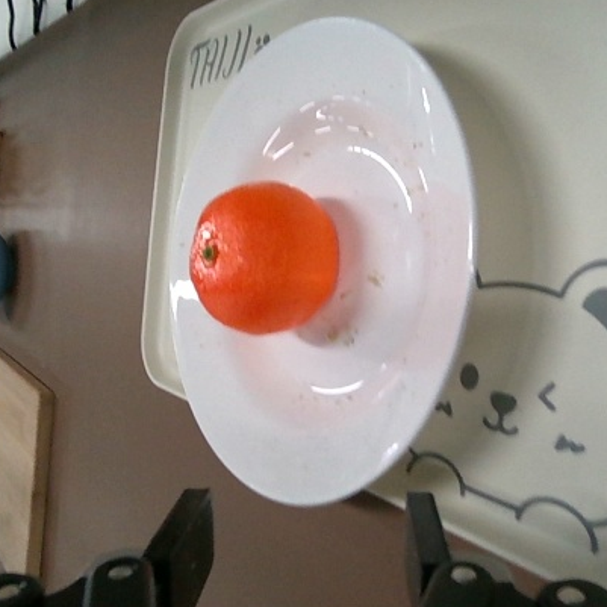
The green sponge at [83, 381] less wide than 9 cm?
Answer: No green sponge in view, so I can't say.
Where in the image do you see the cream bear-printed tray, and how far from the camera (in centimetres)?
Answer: [588, 171], 21.0 cm
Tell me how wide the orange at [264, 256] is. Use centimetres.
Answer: Approximately 7.0 cm.
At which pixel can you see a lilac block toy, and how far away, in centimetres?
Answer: I don't see any lilac block toy in this image.
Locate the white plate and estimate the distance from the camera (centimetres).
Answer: [376, 126], 26.5 cm
